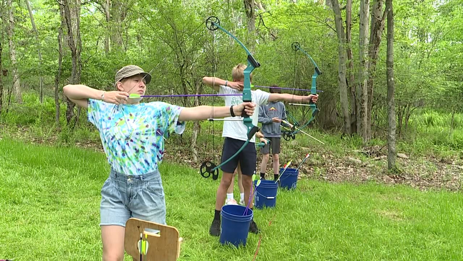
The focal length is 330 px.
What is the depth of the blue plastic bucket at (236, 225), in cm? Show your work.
Opposite edges: (236, 205), (236, 246)
Physical size ≈ 35.6 cm
Apparent size = 246 - 205 = 41 px
Depth = focal length * physical size / apparent size = 330 * 35.6 / 41 = 286.5 cm
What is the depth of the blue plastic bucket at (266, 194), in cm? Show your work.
Opposite edges: (266, 179), (266, 207)
Physical size ≈ 32.2 cm
Apparent size = 207 - 179 = 28 px
Depth = focal length * physical size / apparent size = 330 * 32.2 / 28 = 379.5 cm
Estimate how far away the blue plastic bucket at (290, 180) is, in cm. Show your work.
Opposite edges: (288, 167), (288, 189)
Physical size ≈ 32.1 cm
Apparent size = 189 - 167 = 22 px
Depth = focal length * physical size / apparent size = 330 * 32.1 / 22 = 481.5 cm
